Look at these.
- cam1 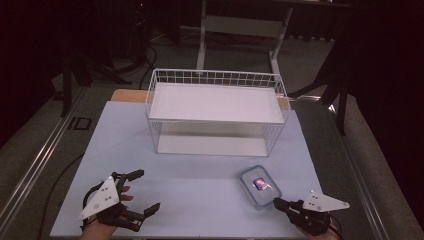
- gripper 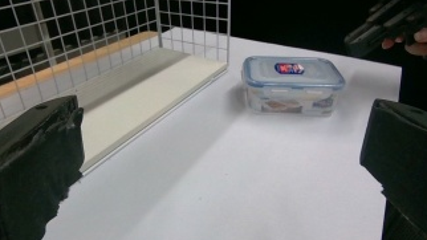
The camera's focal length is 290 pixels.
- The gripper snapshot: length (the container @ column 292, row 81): 122 mm
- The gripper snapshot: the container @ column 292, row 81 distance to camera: 359 mm
